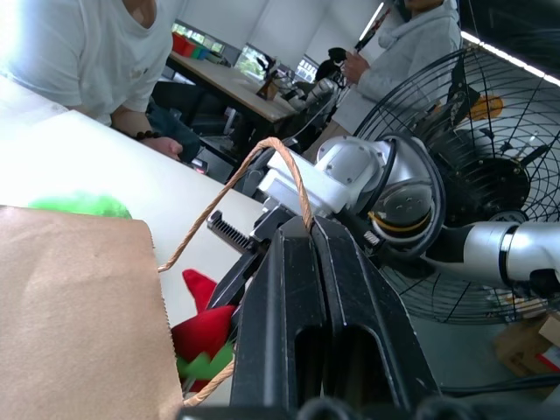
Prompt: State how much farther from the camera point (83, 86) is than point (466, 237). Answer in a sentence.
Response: Point (83, 86) is more remote from the camera than point (466, 237) by 413 mm.

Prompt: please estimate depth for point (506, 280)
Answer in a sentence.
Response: Point (506, 280) has a depth from the camera of 301 mm.

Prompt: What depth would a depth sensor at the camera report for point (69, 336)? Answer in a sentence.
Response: Point (69, 336) is at a depth of 122 mm.

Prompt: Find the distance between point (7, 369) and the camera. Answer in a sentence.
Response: Looking through the camera, point (7, 369) is about 105 mm away.

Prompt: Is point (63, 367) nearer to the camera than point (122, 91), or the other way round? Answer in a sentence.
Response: Checking point (122, 91) against point (63, 367), the one with less depth is point (63, 367).

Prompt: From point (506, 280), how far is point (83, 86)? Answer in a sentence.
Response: From point (506, 280) to point (83, 86) it is 837 mm.

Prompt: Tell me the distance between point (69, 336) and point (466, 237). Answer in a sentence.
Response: Going straight from point (69, 336) to point (466, 237) covers 326 mm.

